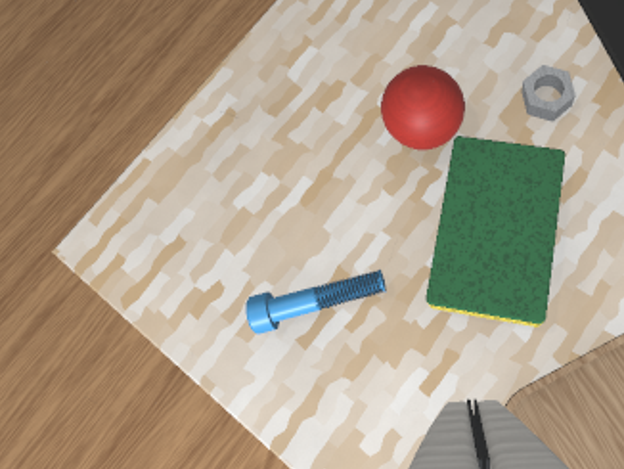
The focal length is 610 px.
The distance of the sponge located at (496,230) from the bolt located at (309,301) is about 12.7cm.
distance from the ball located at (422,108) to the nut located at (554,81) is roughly 10.7cm
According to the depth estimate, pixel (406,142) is 39.0cm from the camera.
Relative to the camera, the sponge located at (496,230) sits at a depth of 36.6cm.
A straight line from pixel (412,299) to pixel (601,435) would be 14.0cm long.
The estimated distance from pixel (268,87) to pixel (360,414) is 24.4cm.
